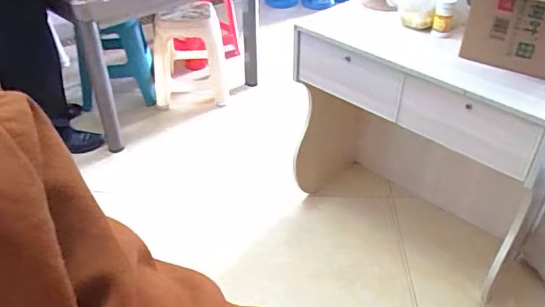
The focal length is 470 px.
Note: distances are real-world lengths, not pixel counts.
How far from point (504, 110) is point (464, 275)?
0.765m

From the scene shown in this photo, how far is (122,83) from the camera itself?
2.415m

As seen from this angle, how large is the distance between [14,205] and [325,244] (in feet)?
5.670

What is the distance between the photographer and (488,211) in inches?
70.35

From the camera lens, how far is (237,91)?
2.496m

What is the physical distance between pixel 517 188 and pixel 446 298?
494 millimetres

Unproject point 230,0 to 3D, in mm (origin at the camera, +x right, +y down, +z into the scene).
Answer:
(-228, -869, 2698)

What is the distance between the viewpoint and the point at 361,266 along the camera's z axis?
1.754 meters

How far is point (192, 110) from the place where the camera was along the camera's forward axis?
2432 millimetres

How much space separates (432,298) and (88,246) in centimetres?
165.2

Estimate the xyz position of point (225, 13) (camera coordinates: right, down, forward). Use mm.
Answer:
(-258, -809, 2751)

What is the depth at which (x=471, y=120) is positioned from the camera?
118.1 centimetres

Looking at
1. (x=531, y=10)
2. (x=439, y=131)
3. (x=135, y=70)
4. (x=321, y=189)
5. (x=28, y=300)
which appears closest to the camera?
(x=28, y=300)

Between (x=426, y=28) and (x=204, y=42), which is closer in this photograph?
(x=426, y=28)

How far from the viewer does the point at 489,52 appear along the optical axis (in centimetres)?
124.7

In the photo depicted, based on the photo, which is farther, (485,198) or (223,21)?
(223,21)

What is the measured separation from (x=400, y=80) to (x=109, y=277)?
117.3 centimetres

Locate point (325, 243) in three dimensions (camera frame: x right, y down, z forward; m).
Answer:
(0.212, 0.348, 1.837)

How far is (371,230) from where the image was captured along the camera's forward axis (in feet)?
6.008

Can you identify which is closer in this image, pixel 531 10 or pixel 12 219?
pixel 12 219

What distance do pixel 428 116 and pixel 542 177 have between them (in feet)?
2.131

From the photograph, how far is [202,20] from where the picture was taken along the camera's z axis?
236.3 cm

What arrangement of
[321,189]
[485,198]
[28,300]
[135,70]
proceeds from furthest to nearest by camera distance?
1. [135,70]
2. [321,189]
3. [485,198]
4. [28,300]
